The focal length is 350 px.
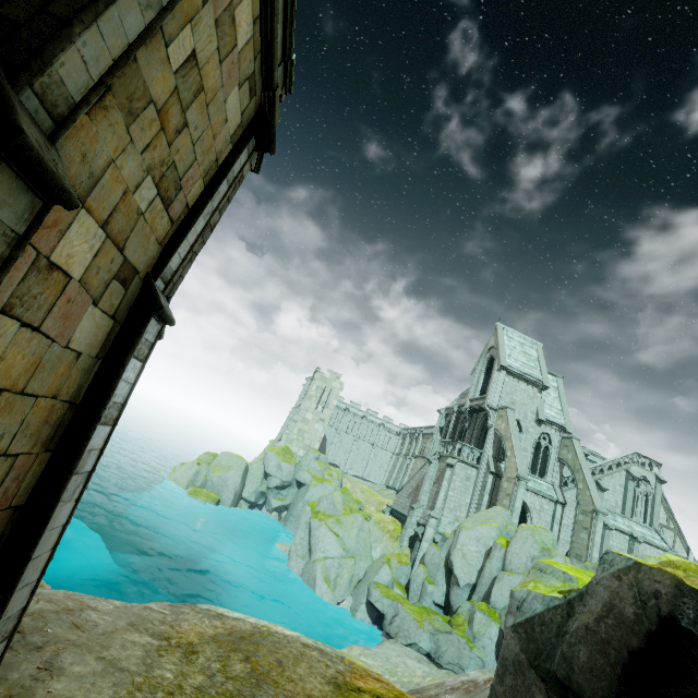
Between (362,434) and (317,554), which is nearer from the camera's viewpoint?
(317,554)

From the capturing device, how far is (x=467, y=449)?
31.3 meters

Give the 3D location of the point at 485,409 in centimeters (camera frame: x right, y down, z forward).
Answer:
(1271, 562, 3241)

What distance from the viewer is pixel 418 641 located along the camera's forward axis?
20000mm

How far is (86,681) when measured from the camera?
5559 millimetres

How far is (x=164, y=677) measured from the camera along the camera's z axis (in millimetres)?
6387

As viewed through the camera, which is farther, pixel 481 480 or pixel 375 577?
pixel 481 480

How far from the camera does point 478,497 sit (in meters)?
29.8

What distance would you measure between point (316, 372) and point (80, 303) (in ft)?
161

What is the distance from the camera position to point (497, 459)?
31094 mm

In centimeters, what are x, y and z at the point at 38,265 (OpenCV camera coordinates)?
(-345, -93, 388)

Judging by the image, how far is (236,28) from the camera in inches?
225

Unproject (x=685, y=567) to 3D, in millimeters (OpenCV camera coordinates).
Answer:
(7954, 5169, 8250)

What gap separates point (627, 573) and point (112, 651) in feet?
30.6

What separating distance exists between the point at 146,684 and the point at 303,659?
410cm

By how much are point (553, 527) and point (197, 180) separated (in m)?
35.8

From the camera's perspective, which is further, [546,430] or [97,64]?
[546,430]

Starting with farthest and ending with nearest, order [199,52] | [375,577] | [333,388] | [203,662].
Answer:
[333,388], [375,577], [203,662], [199,52]

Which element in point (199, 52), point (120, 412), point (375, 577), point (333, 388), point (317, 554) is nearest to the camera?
point (199, 52)

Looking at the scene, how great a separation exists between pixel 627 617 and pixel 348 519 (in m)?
26.6

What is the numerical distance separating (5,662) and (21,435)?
3785 millimetres

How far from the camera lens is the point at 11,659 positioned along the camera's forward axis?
5.36m

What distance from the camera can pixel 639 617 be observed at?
17.7 feet
